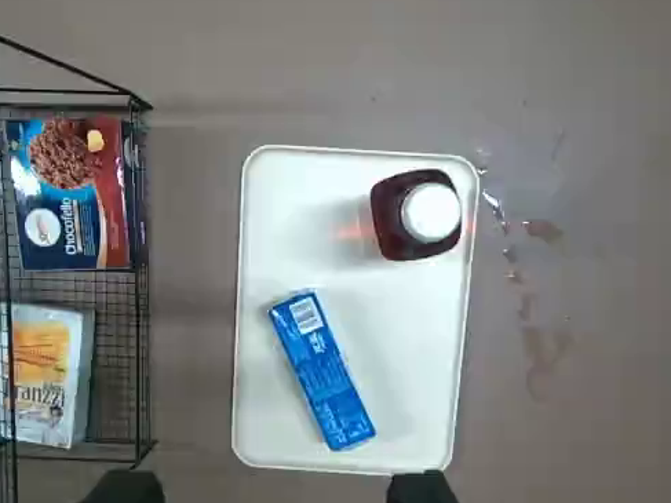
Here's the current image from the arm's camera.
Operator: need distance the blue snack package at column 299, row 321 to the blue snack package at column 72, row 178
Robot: The distance is about 27.9 cm.
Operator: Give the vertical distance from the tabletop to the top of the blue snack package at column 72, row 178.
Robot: It reaches 6.1 cm.
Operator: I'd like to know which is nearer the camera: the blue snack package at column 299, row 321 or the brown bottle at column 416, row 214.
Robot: The brown bottle is in front.
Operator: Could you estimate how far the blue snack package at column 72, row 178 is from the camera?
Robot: 55.0 cm.
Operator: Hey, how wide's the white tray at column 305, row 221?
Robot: About 26.5 cm.
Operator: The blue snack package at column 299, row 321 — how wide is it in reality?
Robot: Around 5.2 cm across.
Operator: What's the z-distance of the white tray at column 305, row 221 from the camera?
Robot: It's about 61.0 cm away.
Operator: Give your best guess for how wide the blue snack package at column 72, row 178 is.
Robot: That'd be about 12.4 cm.
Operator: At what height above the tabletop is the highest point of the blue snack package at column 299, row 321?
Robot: It reaches 6.3 cm.
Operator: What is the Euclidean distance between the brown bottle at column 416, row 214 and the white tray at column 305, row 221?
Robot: About 25.9 cm apart.
